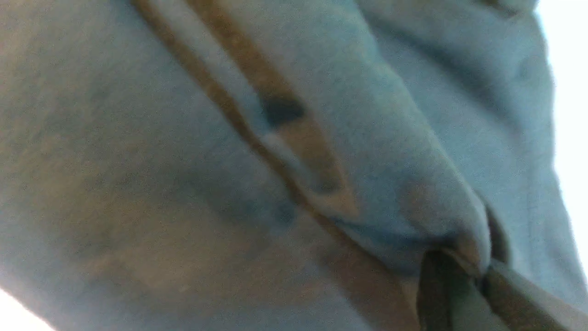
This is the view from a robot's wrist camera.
depth reading for point <560, 57> (inches) = 7
point <564, 63> depth (inches) = 7
point <571, 94> z distance from camera (inches) = 7
